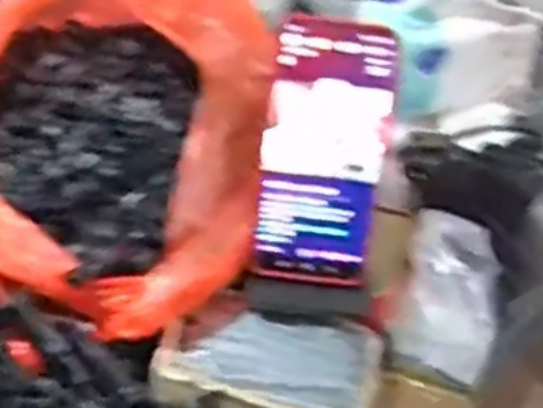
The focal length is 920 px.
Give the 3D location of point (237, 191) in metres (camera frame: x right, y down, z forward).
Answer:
(-0.022, -0.008, 0.585)

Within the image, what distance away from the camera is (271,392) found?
0.549 meters

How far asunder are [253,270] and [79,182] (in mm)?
125

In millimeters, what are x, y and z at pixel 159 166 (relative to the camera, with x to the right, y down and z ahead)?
(-74, -25, 606)

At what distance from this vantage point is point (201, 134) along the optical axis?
58.4 cm

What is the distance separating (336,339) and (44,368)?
188mm

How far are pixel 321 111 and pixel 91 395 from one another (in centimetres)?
22.3

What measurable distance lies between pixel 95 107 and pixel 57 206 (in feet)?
0.284

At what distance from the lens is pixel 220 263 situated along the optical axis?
0.567 m

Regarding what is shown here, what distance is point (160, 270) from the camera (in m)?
0.554

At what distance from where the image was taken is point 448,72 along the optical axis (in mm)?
849

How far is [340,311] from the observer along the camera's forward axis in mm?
603

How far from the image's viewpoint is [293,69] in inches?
23.13

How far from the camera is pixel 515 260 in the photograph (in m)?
0.712

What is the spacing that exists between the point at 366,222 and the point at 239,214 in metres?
0.083

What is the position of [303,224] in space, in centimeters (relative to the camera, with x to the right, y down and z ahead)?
(2.1, 1.3, 59.5)

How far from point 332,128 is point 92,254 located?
0.170 metres

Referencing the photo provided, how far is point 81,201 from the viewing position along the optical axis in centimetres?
57.7
